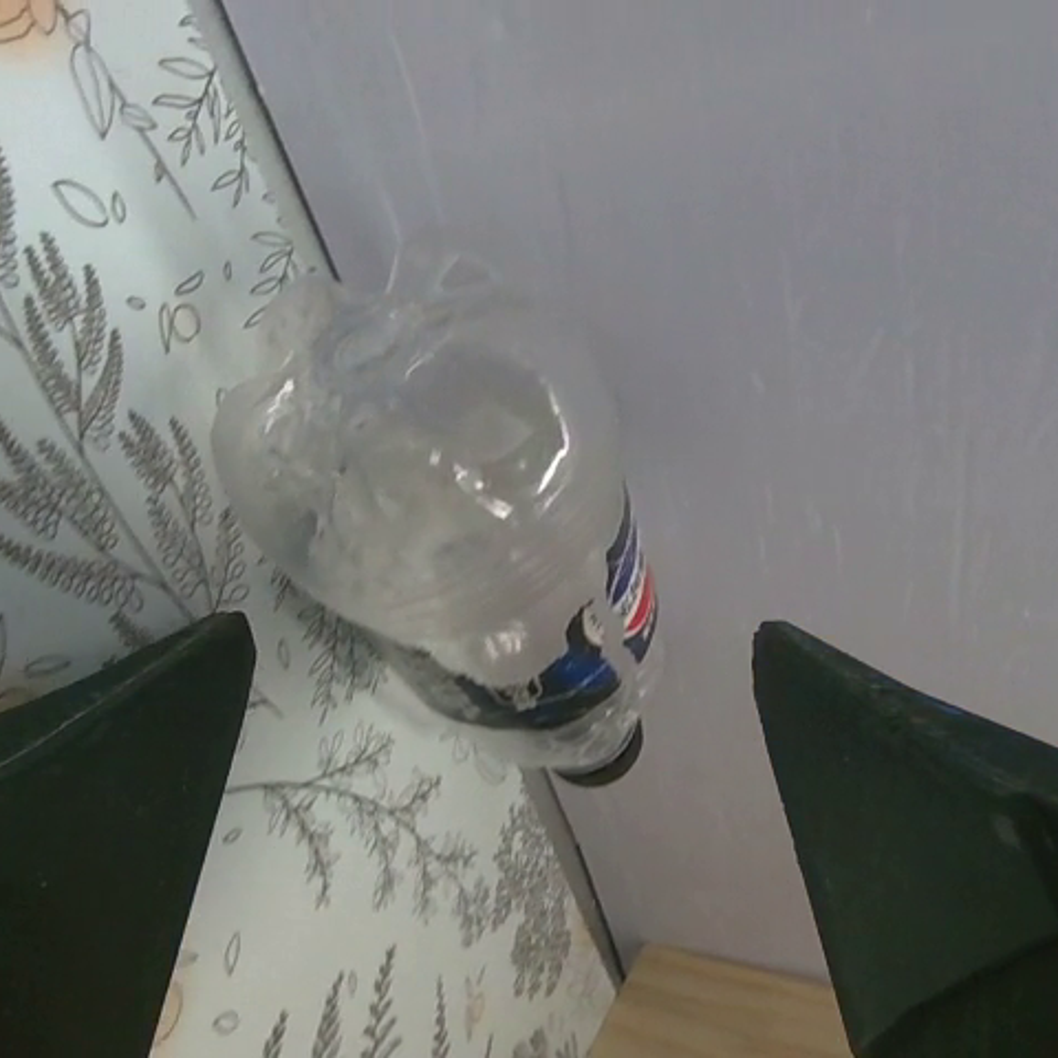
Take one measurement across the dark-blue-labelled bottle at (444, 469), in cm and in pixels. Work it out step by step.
Physical size ≈ 10.7 cm
Edge pixels: (278, 299), (649, 680)
Size in pixels = √((649 − 278)² + (680 − 299)²) = 532 px
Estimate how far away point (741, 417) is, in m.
0.194
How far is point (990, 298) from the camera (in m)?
0.159
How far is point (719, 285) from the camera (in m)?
0.174
